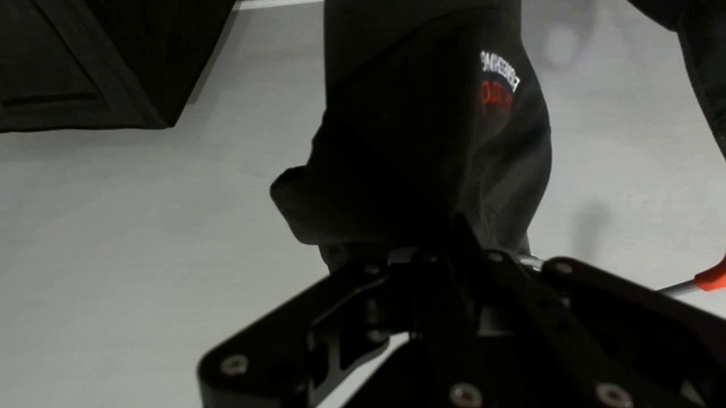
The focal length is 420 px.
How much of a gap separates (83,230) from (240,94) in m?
0.468

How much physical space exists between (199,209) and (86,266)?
232mm

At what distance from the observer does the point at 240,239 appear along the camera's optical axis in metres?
0.788

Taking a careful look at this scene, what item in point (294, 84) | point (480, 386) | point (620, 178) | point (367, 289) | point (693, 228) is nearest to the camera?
point (480, 386)

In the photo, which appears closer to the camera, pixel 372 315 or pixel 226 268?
pixel 372 315

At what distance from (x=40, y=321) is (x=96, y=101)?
1.365ft

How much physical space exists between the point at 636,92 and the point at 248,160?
2.729 ft

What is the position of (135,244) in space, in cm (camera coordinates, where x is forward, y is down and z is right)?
(81.6, 7.8, -45.3)

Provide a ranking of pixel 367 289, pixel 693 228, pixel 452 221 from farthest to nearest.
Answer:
pixel 693 228 → pixel 452 221 → pixel 367 289

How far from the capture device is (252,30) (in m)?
1.224

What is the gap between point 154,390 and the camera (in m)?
0.644

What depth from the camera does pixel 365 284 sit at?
0.113 metres

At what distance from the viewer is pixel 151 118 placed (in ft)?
2.698

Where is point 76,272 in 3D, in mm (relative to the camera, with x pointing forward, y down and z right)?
(795, 129, -554)

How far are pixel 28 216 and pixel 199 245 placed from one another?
42.8 centimetres

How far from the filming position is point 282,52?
1.134m

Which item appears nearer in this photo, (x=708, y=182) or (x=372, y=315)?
(x=372, y=315)

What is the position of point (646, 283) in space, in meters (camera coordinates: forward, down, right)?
(0.639, 0.121, 0.431)

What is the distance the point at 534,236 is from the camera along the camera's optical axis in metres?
0.708

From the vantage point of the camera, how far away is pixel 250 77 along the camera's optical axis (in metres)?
1.091

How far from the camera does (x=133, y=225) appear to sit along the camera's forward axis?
33.30 inches

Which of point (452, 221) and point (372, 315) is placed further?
point (452, 221)

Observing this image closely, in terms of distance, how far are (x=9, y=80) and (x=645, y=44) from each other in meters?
1.330
